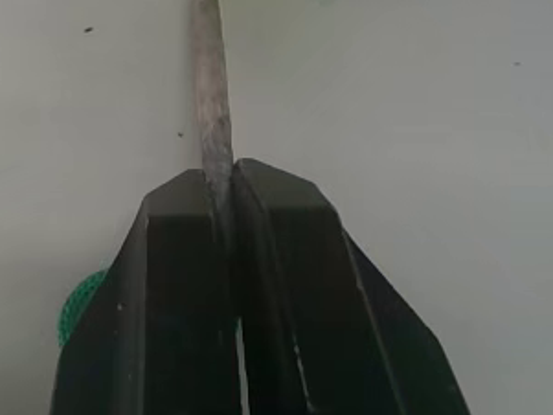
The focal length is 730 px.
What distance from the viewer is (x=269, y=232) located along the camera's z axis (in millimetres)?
75

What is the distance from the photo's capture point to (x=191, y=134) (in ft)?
0.346

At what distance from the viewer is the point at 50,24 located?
0.354 ft

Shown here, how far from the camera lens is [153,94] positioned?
10.7cm

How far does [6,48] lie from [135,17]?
0.021 metres

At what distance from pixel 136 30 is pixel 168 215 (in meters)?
0.044

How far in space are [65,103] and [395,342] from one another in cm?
6.1

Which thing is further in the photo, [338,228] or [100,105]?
[100,105]

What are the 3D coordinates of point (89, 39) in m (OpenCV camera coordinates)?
(-0.029, -0.026, 0.108)

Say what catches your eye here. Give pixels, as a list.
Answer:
- lace [206,79]

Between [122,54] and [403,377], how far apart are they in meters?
0.066

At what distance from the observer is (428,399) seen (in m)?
0.066

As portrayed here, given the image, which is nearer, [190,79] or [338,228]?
[338,228]

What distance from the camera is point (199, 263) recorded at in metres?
0.071

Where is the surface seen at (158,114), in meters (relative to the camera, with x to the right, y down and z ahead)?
(-0.017, -0.014, 0.106)

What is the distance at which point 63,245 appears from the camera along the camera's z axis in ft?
0.319

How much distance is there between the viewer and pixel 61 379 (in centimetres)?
6.3

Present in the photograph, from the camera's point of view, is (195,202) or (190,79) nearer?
(195,202)
